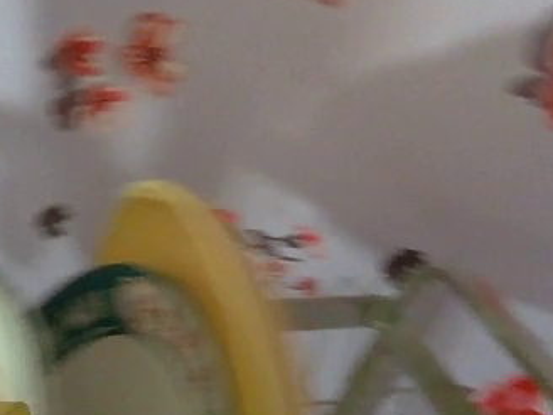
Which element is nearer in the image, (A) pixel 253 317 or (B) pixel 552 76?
(A) pixel 253 317

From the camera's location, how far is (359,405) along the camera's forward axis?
51.1cm

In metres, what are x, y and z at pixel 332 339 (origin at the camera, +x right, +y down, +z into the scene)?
(0.052, 0.122, 0.616)

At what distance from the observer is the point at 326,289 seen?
59.7cm

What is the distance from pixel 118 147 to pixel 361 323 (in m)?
0.268

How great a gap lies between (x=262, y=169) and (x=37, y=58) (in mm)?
219

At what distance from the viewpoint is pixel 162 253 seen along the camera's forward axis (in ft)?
0.822

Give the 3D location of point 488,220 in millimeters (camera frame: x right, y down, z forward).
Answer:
(172, 10, 531)

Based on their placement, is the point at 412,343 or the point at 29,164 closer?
the point at 412,343

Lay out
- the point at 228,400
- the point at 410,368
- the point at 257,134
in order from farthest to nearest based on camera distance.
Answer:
1. the point at 257,134
2. the point at 410,368
3. the point at 228,400

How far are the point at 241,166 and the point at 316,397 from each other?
0.244m

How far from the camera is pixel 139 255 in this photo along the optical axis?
0.866ft

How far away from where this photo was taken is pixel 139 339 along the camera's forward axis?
255 mm

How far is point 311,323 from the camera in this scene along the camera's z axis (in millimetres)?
444

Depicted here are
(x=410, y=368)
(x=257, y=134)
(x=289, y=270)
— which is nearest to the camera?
(x=410, y=368)

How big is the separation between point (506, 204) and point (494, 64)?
11.4cm

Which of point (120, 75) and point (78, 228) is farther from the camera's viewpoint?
point (78, 228)

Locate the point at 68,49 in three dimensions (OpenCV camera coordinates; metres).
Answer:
(-0.178, -0.135, 0.557)

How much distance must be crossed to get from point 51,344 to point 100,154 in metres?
0.325

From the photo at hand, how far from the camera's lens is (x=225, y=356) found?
21.1cm

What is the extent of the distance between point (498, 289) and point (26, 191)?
44.1cm

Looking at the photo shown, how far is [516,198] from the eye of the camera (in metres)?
0.517

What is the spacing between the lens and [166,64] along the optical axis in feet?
1.778
